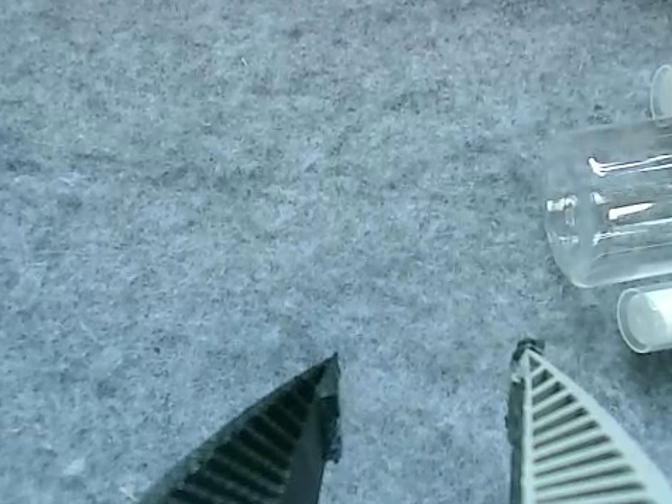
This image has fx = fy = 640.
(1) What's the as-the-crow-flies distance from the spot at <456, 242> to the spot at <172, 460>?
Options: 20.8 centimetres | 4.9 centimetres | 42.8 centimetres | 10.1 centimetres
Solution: 10.1 centimetres
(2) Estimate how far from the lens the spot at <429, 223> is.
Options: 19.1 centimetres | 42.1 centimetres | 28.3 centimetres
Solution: 19.1 centimetres
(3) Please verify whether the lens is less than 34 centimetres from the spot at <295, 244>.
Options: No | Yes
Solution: Yes
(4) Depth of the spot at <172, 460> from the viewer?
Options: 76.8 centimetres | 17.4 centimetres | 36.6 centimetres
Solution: 17.4 centimetres
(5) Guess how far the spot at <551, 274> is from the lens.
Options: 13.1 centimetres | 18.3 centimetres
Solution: 18.3 centimetres
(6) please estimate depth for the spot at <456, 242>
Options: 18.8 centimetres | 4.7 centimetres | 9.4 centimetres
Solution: 18.8 centimetres
